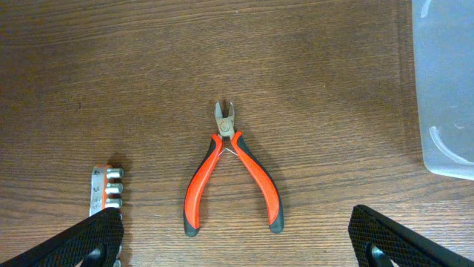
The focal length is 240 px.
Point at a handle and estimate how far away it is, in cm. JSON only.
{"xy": [264, 180], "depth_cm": 18.1}
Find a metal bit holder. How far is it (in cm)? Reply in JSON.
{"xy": [107, 175], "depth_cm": 19.8}
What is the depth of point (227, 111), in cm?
20.5
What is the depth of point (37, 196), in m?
0.218
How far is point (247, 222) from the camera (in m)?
0.190
